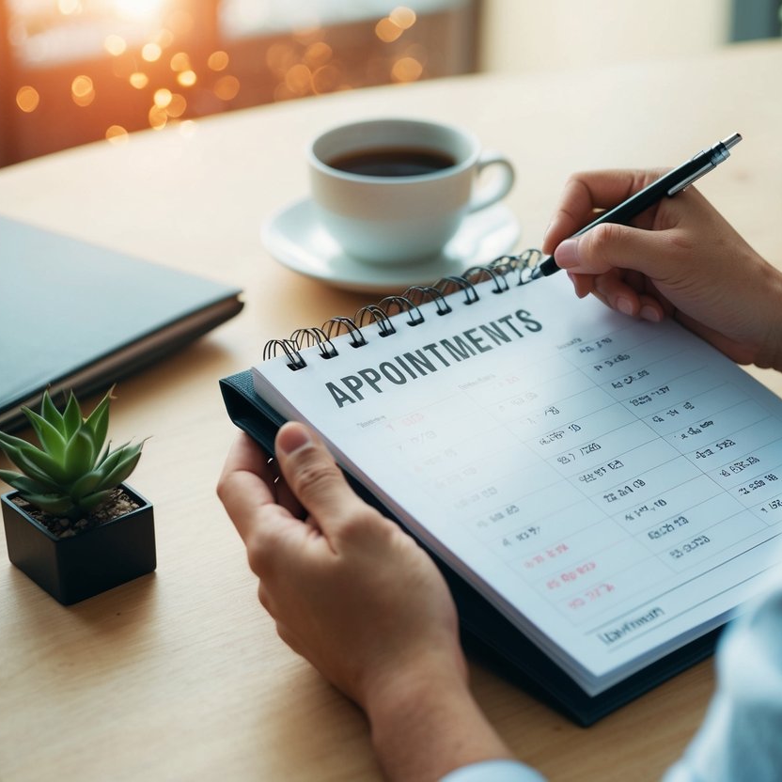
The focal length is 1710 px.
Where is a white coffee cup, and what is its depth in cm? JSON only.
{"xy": [401, 187], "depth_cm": 96.1}
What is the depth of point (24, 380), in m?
0.862
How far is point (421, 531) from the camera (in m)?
0.740
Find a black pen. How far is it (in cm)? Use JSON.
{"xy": [656, 193], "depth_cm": 89.3}
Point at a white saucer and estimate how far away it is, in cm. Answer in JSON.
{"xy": [366, 276], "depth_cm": 98.9}
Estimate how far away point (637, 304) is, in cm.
88.4
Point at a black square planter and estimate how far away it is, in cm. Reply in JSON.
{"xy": [82, 551], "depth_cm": 76.0}
